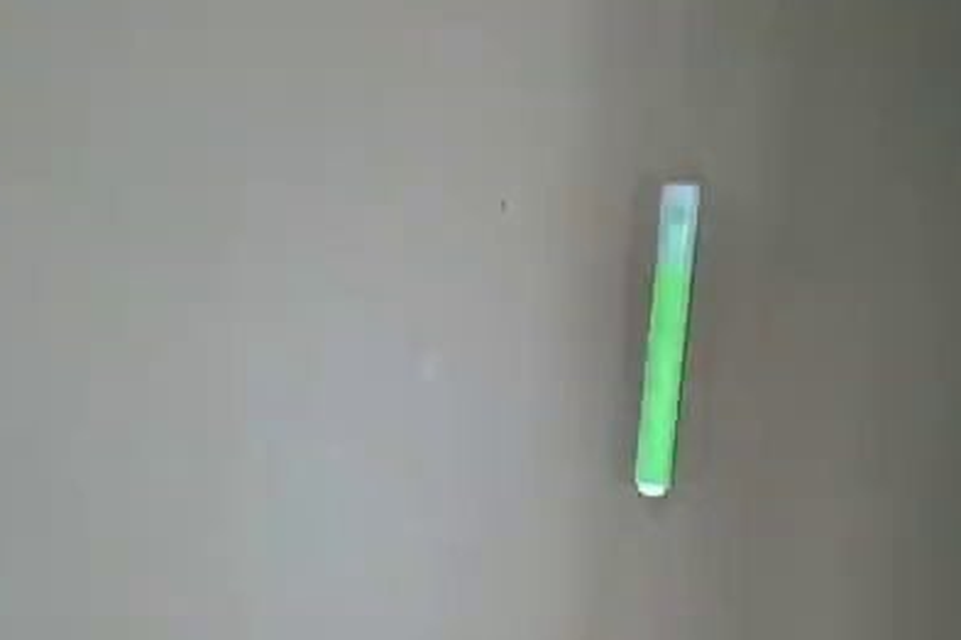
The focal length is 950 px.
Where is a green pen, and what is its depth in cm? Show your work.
Pixel: (668, 343)
Endpoints: (651, 497), (682, 181)
Span in pixels = √((682 − 651)² + (497 − 181)²) = 318 px
Real span ≈ 13.5 cm
Depth = focal length × real span ÷ span in pixels = 950 × 13.5 ÷ 318 = 40.3 cm
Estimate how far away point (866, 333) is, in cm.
40.5
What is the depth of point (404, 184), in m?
0.394
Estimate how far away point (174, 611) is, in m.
0.439
